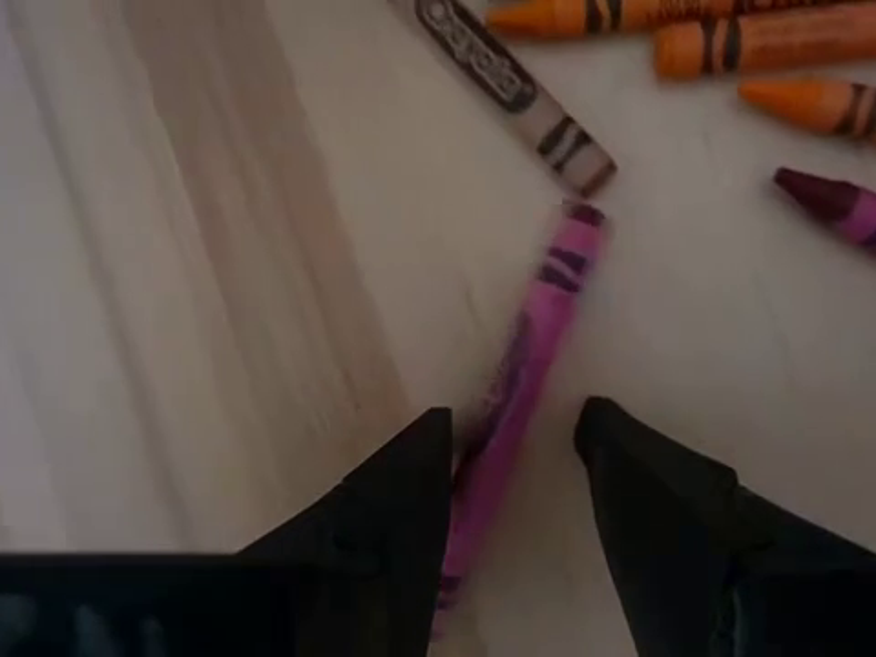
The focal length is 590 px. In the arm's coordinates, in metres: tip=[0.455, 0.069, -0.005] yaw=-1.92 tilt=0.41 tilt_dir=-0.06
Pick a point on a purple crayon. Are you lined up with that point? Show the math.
Purple crayon: at (484, 458)
Where the gripper would land: (533, 436)
Offset right in the picture: about -0.008 m
Offset up in the picture: about -0.003 m
Picture right, in the arm's axes = (cos(yaw), sin(yaw)) = (cos(-1.92), sin(-1.92)) = (-0.342, -0.940)
Picture up, in the arm's axes = (-sin(yaw), cos(yaw)) = (0.940, -0.342)
Move = offset right * picture right + offset up * picture up = -0.008 * (-0.342, -0.940) + (-0.003) * (0.940, -0.342) = (0.000, 0.009) m
Target = tip + move = (0.455, 0.069) + (0.000, 0.009) = (0.455, 0.078) m
Length of the move = sqrt(0.000^2 + 0.009^2) = 0.009 m
Lined up (within 0.02 m)? 0.009 < 0.02, so yes
